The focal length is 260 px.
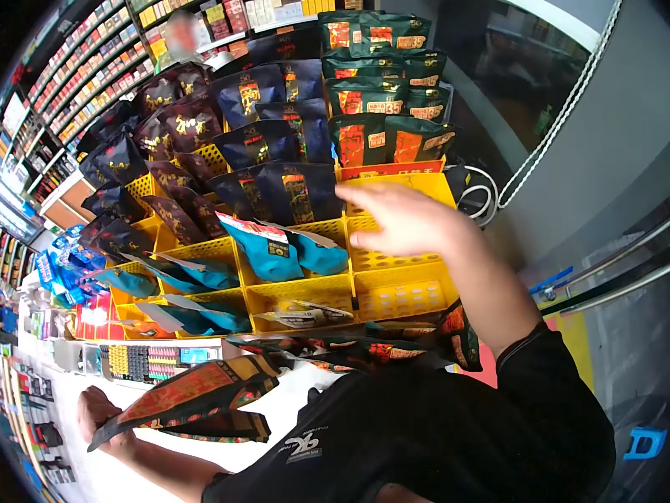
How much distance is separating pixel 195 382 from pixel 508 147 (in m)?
0.860

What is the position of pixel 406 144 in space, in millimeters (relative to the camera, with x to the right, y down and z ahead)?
(141, -218, 472)

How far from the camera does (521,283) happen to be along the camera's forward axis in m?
0.251

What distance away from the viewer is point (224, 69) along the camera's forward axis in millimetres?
411

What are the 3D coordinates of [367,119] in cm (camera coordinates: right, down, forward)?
(5.4, -23.9, 42.0)

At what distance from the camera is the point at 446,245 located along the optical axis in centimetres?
24.7

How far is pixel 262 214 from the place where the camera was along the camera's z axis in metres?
0.553

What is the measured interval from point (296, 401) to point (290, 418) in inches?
2.36

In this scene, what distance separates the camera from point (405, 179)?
1.842 feet

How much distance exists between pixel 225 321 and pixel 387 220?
16.89 inches

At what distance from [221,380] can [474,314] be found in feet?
1.011

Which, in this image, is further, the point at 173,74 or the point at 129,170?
the point at 129,170

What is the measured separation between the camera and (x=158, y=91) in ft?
1.423

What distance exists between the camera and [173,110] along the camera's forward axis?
0.437m

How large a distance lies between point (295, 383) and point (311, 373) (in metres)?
0.063

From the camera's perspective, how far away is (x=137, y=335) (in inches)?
26.38

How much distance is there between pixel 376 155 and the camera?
0.511m

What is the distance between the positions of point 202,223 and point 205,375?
0.446 meters

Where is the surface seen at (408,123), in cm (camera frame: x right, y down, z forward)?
(13.0, -23.5, 41.4)
